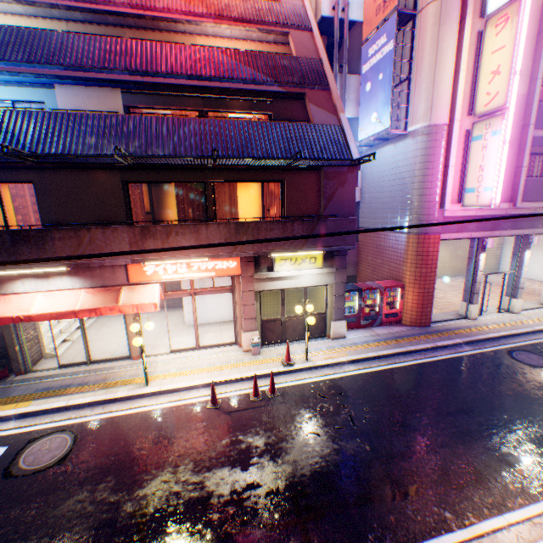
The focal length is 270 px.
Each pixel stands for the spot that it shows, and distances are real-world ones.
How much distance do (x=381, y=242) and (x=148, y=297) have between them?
11.8 metres

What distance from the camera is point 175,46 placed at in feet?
34.1

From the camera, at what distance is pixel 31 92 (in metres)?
9.73

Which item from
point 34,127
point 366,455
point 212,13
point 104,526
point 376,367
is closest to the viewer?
point 104,526

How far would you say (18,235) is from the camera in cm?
793

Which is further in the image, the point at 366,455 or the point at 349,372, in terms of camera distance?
the point at 349,372

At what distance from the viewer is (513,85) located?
9672mm

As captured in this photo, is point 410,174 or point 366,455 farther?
point 410,174

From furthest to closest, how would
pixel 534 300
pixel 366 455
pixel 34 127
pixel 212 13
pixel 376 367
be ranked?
pixel 534 300 → pixel 212 13 → pixel 376 367 → pixel 34 127 → pixel 366 455

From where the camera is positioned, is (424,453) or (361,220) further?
(361,220)

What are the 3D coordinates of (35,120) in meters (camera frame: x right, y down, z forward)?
(-7.07, -4.53, 8.12)

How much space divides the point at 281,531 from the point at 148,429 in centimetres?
447

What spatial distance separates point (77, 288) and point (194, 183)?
18.5ft

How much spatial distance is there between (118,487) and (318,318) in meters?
8.62

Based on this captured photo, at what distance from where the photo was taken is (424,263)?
12562 mm

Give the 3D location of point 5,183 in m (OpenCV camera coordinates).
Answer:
(-8.60, -2.84, 8.78)

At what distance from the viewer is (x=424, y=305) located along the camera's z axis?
42.7 feet

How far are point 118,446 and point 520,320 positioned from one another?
18.0 m

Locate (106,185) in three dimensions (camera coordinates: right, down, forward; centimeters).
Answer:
(-567, -296, 933)

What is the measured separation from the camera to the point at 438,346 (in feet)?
37.9

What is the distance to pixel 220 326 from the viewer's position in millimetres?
13984

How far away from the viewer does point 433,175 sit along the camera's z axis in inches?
461

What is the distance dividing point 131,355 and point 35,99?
1007 centimetres
